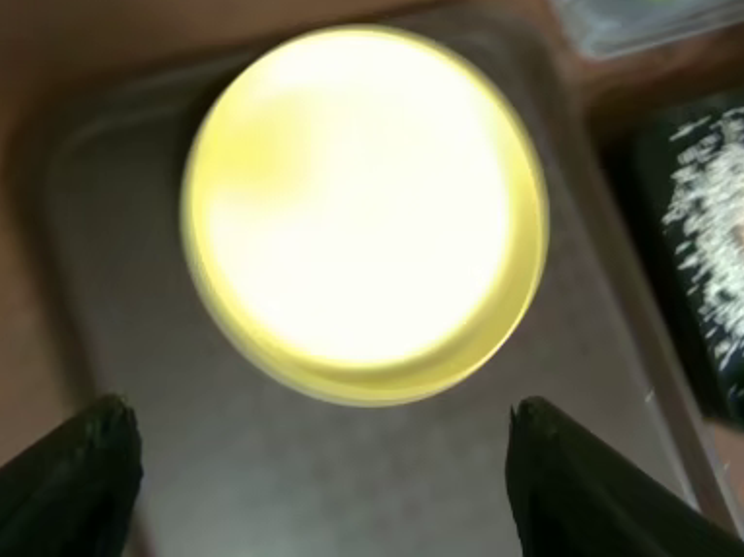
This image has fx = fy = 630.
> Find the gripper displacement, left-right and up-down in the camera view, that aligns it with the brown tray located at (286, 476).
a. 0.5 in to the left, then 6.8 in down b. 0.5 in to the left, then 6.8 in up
a
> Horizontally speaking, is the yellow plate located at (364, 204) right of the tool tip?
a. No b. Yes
b
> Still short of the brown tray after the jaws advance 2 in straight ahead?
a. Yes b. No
a
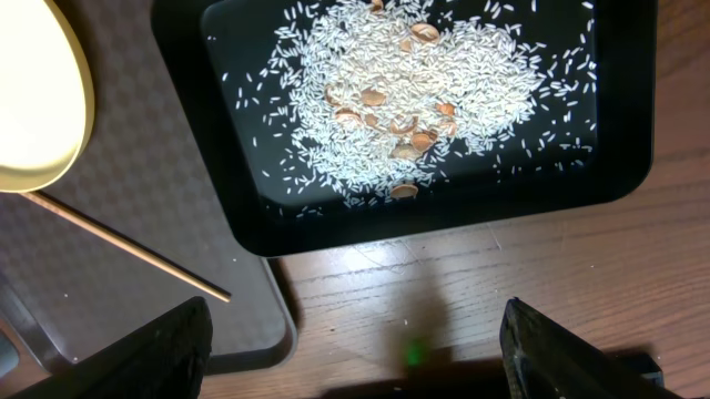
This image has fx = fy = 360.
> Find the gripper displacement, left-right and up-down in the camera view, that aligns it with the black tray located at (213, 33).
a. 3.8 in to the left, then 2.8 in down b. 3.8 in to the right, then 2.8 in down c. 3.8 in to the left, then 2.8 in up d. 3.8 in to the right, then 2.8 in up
c
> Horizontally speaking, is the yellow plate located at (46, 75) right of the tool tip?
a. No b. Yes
a
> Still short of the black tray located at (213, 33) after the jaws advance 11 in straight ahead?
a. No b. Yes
a
